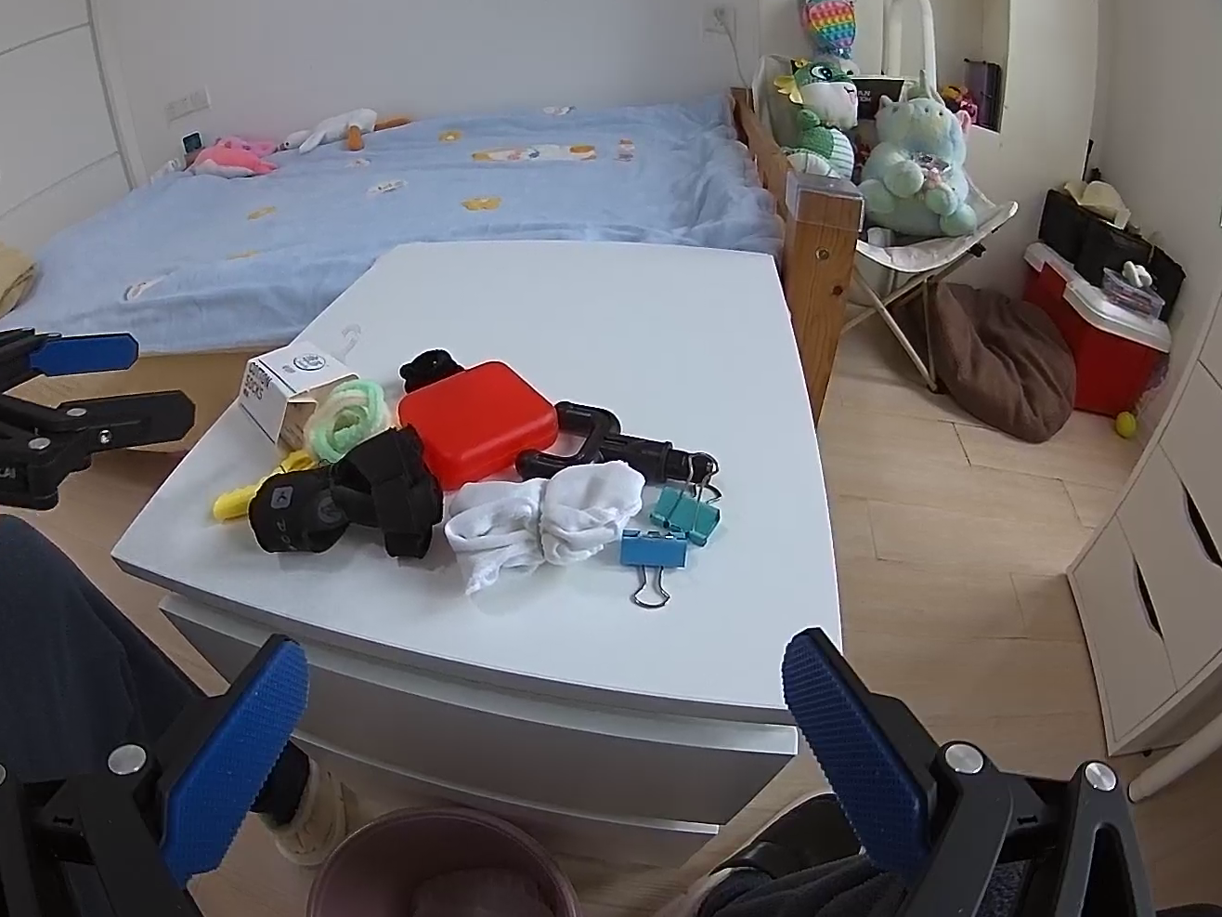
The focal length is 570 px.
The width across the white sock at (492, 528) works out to 3.3 cm.
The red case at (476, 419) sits 25.8 cm from the camera.
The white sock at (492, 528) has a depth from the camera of 20.2 cm.
